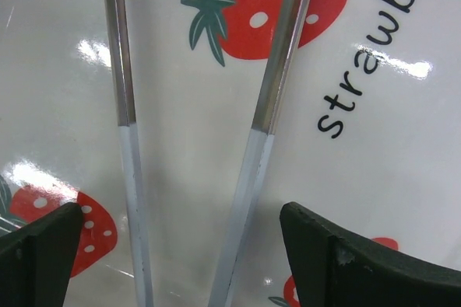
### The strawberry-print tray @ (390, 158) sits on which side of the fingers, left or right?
right

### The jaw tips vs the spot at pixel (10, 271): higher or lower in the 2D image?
higher

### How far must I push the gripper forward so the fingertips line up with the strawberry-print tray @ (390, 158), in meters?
0.016

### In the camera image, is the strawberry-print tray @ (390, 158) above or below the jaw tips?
above

